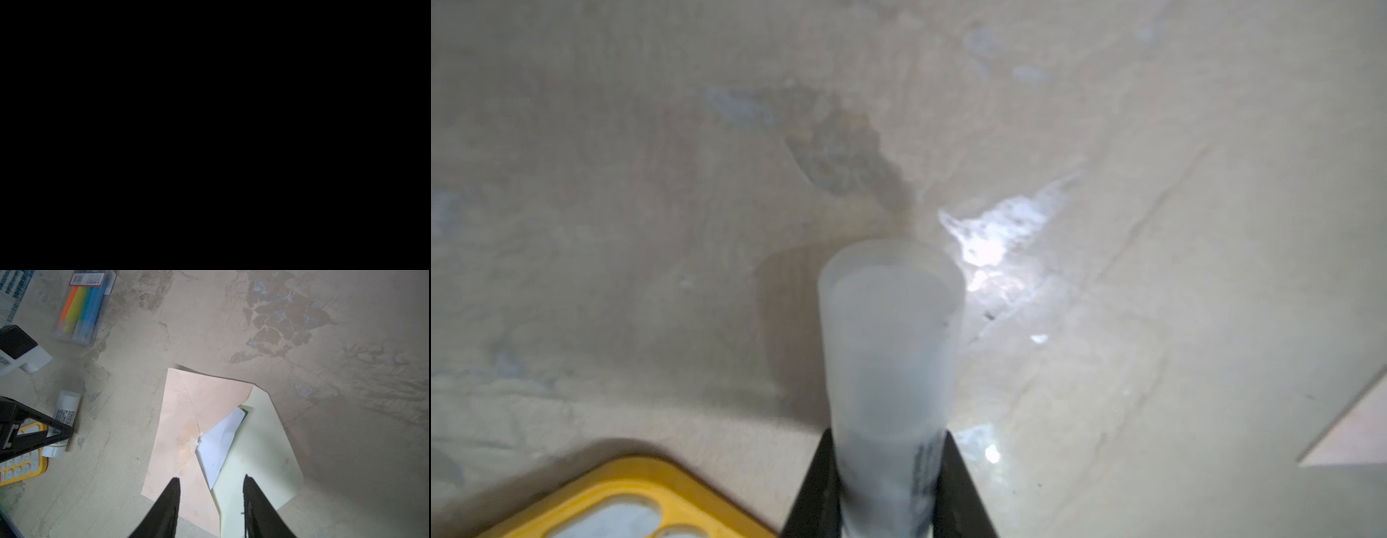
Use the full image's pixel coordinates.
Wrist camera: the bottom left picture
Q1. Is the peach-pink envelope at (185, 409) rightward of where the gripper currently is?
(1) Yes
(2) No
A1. (2)

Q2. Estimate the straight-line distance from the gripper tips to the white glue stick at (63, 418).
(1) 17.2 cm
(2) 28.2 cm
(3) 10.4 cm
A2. (2)

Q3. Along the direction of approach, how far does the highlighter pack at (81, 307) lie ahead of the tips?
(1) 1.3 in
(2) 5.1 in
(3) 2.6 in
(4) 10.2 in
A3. (4)

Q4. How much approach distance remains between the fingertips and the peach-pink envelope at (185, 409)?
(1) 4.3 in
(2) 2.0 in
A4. (1)

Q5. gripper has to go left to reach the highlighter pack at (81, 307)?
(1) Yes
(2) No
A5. (1)

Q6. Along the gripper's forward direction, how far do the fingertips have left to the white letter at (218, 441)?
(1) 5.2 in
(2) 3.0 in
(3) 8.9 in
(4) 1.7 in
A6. (2)

